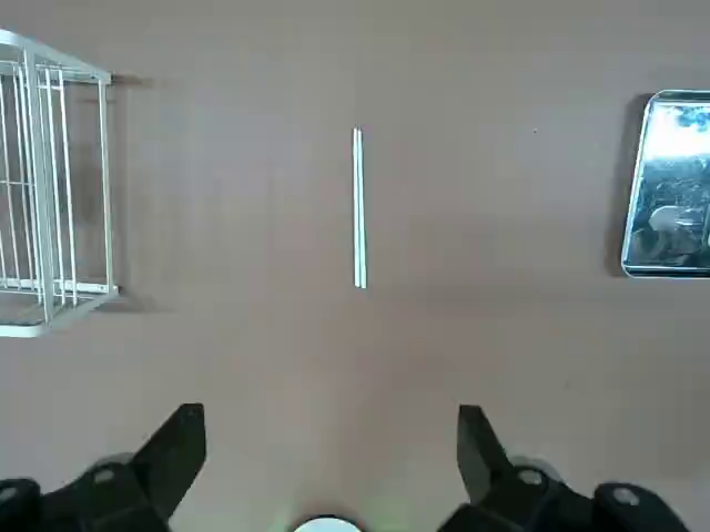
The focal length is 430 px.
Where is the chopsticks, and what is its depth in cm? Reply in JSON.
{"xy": [358, 210], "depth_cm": 62.6}
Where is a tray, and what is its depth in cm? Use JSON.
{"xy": [665, 183], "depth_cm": 61.7}
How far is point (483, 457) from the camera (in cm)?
10.7
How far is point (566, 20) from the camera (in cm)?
57.9
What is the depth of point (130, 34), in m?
0.575
